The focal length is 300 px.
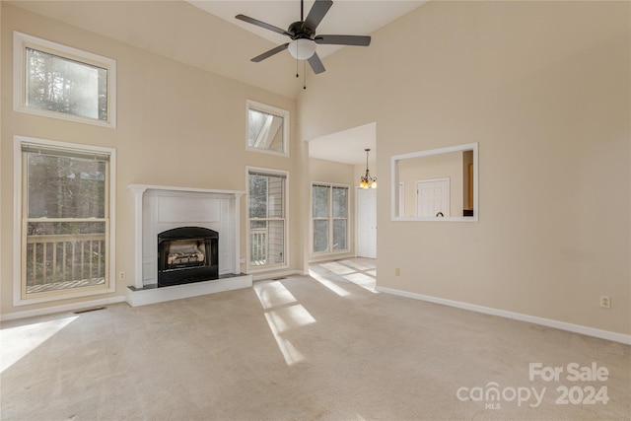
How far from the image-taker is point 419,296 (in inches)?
178

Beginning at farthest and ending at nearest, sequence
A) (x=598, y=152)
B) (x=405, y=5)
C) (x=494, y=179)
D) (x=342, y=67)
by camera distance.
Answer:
(x=342, y=67) → (x=405, y=5) → (x=494, y=179) → (x=598, y=152)

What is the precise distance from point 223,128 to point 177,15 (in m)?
1.77

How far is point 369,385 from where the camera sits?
7.24 ft

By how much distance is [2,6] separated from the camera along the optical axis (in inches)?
142

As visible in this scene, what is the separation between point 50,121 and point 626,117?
21.2 ft

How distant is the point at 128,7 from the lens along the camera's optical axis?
4.11 metres

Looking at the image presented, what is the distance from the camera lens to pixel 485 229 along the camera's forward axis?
12.8 feet

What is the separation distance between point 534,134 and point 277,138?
178 inches

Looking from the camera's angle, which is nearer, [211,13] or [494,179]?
[494,179]

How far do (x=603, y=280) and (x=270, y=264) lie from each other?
4.98 meters

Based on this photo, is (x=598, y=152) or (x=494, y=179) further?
(x=494, y=179)

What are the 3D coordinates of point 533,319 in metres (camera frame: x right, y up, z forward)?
(2.51, -1.26, 3.50)

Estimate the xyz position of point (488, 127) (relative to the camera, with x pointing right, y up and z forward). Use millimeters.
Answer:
(2195, 1051, 3867)

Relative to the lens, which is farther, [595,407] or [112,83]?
[112,83]

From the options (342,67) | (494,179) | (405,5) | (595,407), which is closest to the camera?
(595,407)

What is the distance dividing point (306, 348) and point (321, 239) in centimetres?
587

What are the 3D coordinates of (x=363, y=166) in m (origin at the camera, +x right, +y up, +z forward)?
(1.44, 1.34, 9.21)

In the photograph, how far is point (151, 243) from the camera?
4.66 m

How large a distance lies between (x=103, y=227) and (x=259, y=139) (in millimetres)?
3132

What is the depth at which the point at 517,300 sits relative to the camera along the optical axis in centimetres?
363

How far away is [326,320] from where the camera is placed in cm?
359

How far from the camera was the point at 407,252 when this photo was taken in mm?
4695
